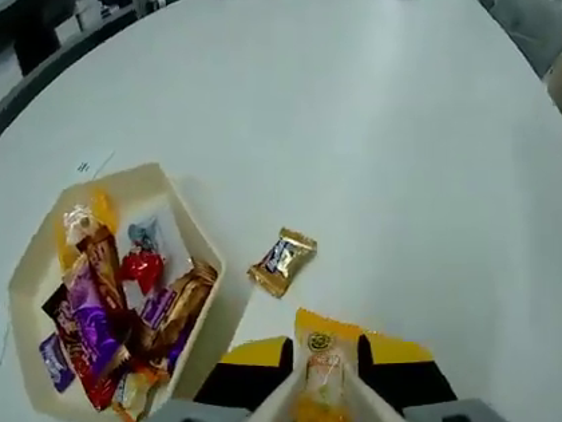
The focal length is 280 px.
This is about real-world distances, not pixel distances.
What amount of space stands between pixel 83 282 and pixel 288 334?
14.4cm

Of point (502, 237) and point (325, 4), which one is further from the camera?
point (325, 4)

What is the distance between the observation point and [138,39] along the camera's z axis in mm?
568

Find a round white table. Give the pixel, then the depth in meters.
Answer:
(398,160), 0.228 meters

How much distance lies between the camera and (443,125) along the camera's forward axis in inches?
9.93

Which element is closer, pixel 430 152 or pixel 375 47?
pixel 430 152

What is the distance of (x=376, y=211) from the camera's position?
20.2 cm

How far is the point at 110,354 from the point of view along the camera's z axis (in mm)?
127

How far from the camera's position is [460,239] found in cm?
17.8

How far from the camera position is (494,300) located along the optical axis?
14.7 centimetres

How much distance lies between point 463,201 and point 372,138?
0.10 m

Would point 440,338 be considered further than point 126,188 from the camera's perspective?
No

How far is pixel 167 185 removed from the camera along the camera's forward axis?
0.653 ft

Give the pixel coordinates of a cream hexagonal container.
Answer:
[163,202]

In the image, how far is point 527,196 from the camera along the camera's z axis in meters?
0.19

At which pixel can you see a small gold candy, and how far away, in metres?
[283,260], 0.181 metres

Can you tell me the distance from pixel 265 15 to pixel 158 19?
1.412 feet

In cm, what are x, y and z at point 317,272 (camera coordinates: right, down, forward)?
(2.3, 4.0, 18.0)

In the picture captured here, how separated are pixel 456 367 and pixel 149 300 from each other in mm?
194

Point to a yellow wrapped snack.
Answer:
[325, 382]

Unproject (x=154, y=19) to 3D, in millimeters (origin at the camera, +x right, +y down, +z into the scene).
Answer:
(-441, -615, 702)
